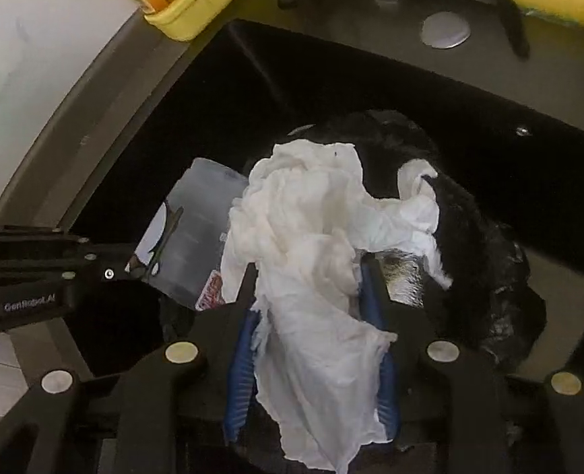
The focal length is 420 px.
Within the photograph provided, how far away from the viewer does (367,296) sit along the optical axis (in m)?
0.10

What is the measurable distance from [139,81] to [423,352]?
0.38m

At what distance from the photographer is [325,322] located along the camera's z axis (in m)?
0.10

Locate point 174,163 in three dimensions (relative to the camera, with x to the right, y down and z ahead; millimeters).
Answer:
(-112, -68, 379)

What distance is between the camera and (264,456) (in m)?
0.23

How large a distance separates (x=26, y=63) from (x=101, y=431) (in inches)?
14.82

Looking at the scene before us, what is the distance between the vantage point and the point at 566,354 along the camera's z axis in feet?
0.93

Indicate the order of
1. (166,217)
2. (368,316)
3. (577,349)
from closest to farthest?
(368,316)
(166,217)
(577,349)

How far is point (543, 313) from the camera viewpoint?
236 millimetres

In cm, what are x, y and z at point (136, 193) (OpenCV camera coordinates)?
(-14.6, -3.7, 36.7)

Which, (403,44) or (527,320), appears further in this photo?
(403,44)

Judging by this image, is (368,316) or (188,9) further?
(188,9)

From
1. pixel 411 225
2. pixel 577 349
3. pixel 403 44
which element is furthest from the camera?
pixel 577 349

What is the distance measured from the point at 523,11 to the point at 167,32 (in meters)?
0.30

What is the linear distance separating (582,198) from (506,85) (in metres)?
0.09

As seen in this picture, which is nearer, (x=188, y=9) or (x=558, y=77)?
(x=558, y=77)

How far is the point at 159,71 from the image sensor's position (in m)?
0.35

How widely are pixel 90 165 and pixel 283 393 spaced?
1.058 feet

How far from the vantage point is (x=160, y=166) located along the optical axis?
0.37 m

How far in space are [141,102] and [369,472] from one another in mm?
396

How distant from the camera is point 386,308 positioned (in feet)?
0.31

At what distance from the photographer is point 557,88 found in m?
0.18

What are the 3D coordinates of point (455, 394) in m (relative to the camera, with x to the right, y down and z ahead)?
(0.028, 0.029, 0.066)
